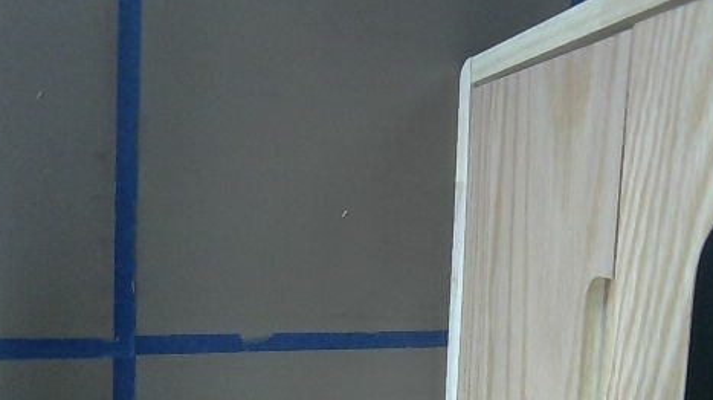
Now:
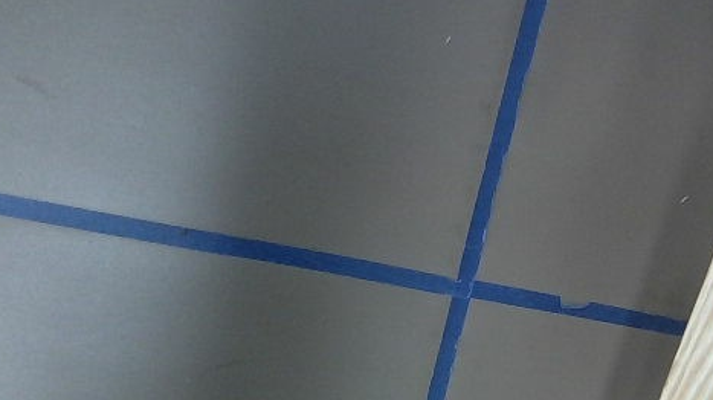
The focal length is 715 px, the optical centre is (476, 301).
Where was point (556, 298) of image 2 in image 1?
[235, 337]
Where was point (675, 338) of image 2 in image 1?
[380, 351]
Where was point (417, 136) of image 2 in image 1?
[29, 197]
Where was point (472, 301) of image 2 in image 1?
[138, 358]
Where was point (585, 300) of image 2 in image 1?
[269, 332]
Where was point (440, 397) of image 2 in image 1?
out of view
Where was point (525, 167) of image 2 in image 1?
[162, 209]
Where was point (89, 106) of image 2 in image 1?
out of view
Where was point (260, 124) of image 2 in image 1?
out of view
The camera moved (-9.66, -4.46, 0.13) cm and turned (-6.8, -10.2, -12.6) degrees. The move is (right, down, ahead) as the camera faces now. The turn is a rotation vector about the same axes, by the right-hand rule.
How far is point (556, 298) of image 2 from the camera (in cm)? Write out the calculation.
Match in image 1: (235, 337)
Lens distortion: small
Without the rotation = (235, 337) rotated by (6.8, 10.2, 12.6) degrees = (376, 215)
Parallax in x = 376 − 556 = -180 px
Pixels from centre = 376 − 476 = -100 px
Depth = (focal length × move right − pixels from centre × move ahead) ÷ parallax = (715 × (-9.66) − (-100) × 0.13) ÷ (-180) = (-6906.9 − (-13)) ÷ (-180) = -6893.9 ÷ (-180) = 38.3 cm
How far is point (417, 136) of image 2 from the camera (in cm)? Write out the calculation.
Match in image 1: (29, 197)
Lens distortion: small
Without the rotation = (29, 197) rotated by (6.8, 10.2, 12.6) degrees = (218, 44)
Parallax in x = 218 − 417 = -199 px
Pixels from centre = 218 − 476 = -258 px
Depth = (focal length × move right − pixels from centre × move ahead) ÷ parallax = (715 × (-9.66) − (-258) × 0.13) ÷ (-199) = (-6906.9 − (-33.54)) ÷ (-199) = -6873.36 ÷ (-199) = 34.5 cm
